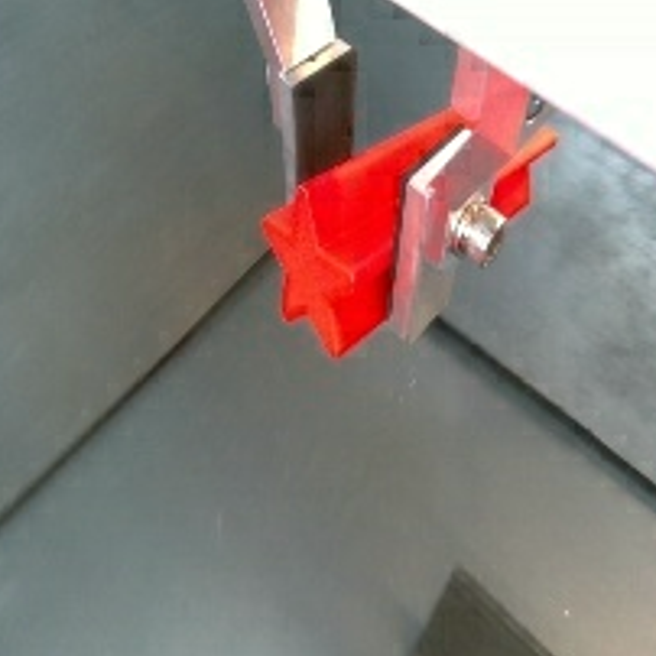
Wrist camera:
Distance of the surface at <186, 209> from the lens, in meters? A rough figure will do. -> roughly 0.34m
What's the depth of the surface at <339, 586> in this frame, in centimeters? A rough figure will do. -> roughly 27cm
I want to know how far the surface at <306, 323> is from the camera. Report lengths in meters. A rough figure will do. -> roughly 0.36m
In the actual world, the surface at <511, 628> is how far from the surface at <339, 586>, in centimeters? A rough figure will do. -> roughly 9cm
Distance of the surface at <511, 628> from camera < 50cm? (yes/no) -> yes
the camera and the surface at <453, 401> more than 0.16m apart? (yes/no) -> yes
